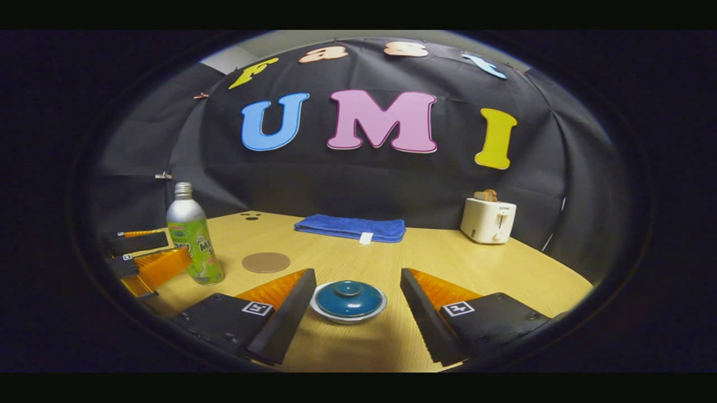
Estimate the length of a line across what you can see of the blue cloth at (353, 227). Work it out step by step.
Real span ≈ 34.6 cm
Opposite edges: (294, 224), (404, 231)
Span in the image = √((404 − 294)² + (231 − 224)²) = 110 px
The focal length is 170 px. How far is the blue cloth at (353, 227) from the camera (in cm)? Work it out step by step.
Distance = focal length × real span / span in the image = 170 × 34.6 / 110 = 53.5 cm
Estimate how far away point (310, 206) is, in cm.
63.8
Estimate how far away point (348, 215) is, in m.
0.633
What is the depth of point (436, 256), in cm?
36.8
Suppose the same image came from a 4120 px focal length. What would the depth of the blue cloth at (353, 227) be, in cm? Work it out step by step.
Distance = focal length × real span / span in the image = 4120 × 34.6 / 110 = 1295.9 cm
